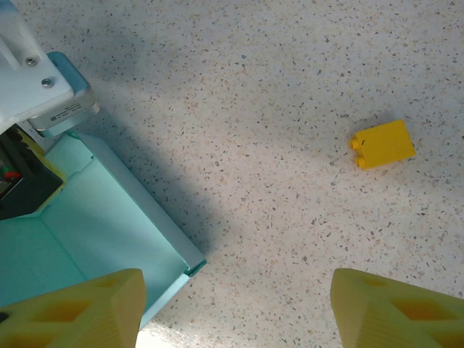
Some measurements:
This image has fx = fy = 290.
How broad is the small yellow block, in centimetres?
Answer:
4.2cm.
